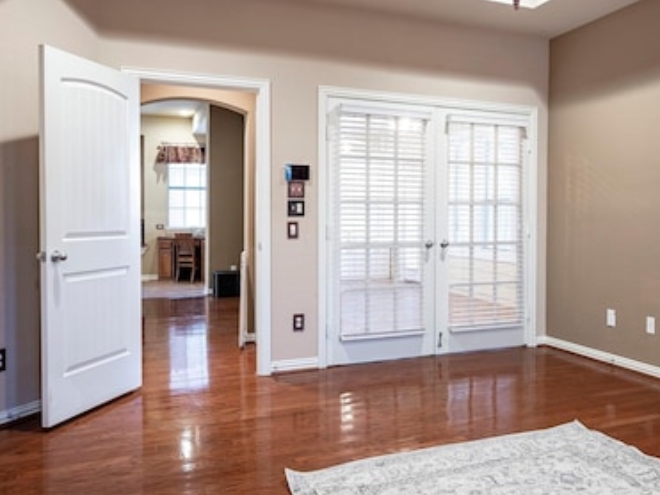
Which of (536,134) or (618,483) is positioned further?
(536,134)

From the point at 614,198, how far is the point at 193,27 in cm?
342

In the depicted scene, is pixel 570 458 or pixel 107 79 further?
pixel 107 79

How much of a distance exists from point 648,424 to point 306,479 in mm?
1978

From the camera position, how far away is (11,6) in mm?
3729

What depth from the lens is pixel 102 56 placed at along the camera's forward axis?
14.2ft

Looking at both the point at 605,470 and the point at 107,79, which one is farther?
the point at 107,79

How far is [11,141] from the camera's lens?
3.78 meters

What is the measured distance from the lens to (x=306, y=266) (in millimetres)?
4779

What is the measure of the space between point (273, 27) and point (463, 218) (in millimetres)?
2137

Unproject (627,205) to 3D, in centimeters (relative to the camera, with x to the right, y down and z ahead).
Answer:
(232, -33, 448)

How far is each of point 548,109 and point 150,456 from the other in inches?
167

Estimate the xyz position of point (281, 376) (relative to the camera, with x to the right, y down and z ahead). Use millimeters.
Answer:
(-335, 952, 4639)

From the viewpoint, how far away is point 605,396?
151 inches

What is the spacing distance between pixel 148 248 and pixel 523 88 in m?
8.83

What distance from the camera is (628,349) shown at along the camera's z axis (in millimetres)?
4467

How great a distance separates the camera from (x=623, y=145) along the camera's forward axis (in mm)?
4512

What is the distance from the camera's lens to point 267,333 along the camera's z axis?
4699mm

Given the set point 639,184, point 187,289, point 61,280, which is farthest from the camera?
point 187,289

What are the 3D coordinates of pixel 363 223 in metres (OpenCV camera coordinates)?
(0.28, -0.19, 4.87)

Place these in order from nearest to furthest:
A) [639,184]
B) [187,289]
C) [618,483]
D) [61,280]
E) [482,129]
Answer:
[618,483]
[61,280]
[639,184]
[482,129]
[187,289]

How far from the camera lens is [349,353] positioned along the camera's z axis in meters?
4.90

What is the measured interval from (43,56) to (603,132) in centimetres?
392
